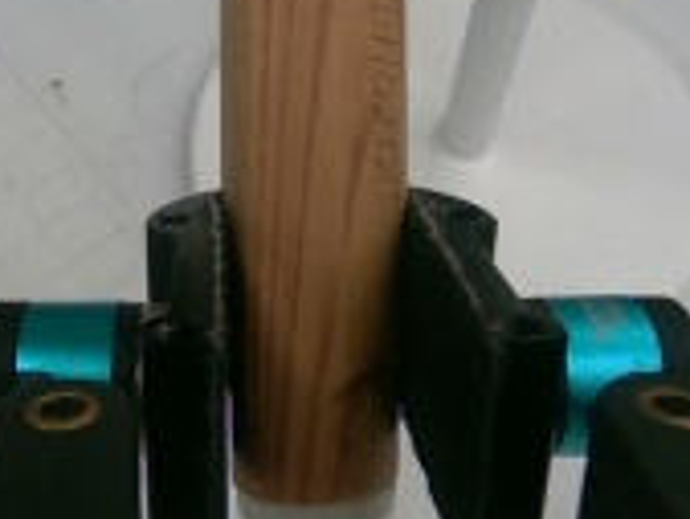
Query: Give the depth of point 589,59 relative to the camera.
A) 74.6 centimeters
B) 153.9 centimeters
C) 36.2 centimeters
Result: C
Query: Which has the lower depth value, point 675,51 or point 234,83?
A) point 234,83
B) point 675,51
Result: A
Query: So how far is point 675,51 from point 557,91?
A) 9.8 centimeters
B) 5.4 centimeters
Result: B
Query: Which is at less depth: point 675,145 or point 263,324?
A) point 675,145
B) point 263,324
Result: B
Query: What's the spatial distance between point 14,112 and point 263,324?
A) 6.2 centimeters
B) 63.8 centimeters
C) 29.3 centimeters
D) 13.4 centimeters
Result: C
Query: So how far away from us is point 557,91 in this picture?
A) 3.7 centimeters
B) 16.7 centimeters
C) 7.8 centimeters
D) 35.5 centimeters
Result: D
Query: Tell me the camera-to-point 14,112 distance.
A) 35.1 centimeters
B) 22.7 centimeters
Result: A
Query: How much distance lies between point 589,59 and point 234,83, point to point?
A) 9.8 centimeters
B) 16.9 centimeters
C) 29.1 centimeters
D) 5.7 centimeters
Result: C
